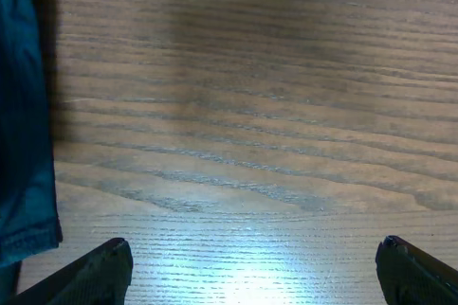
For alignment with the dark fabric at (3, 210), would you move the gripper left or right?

Left, judging by the image.

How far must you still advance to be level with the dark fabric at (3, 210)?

About 5.9 cm along the axis.

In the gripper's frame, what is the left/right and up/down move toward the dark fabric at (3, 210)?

It's 13.4 cm to the left and 3.1 cm down.

